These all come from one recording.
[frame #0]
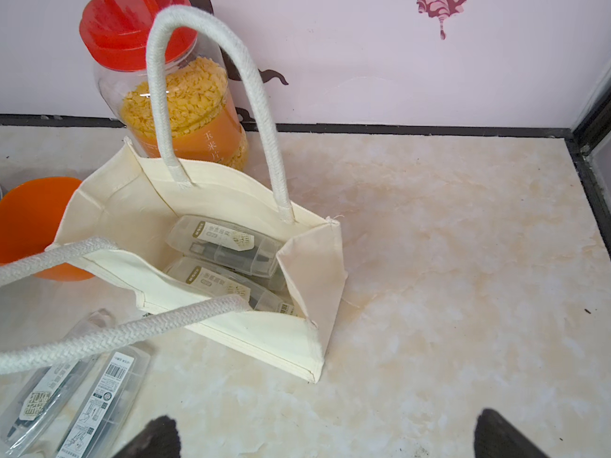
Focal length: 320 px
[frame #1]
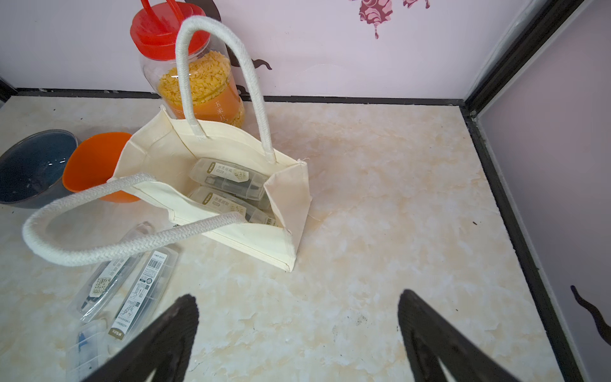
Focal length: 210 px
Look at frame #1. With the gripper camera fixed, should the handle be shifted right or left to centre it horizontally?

Right.

